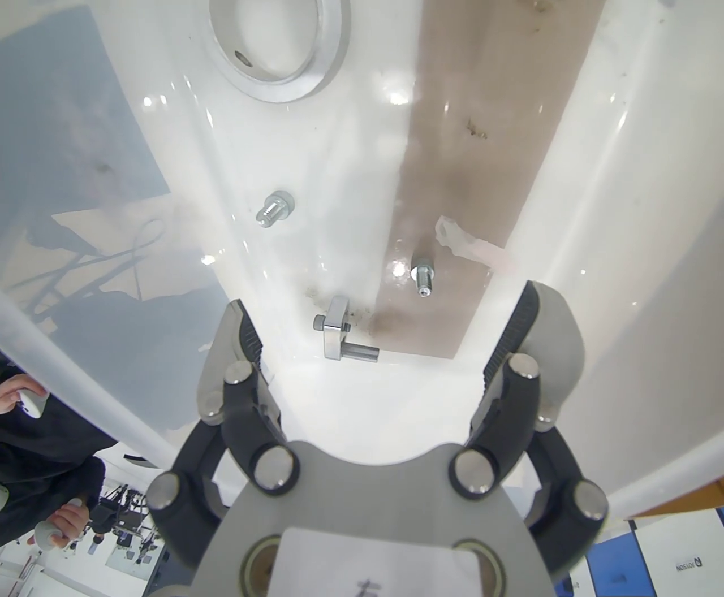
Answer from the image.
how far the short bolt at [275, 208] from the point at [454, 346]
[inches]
5.8 inches.
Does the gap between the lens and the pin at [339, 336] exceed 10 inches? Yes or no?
No.
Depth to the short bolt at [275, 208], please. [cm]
12.2 centimetres.
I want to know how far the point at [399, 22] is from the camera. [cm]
8.6 centimetres.
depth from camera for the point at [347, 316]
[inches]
6.9 inches.
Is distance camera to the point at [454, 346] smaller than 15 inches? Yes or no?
Yes.
